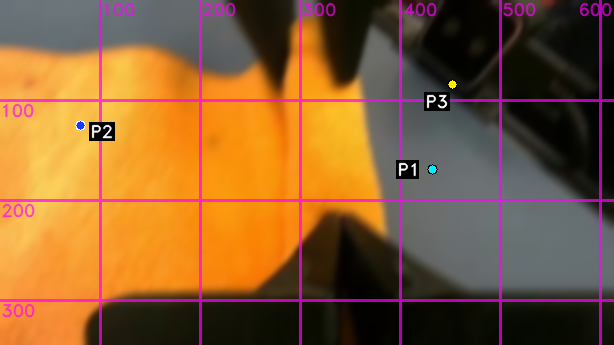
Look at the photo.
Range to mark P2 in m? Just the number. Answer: 0.132
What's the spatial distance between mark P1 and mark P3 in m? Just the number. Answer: 0.062
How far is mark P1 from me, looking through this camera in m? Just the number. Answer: 0.162
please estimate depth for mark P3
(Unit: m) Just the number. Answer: 0.187
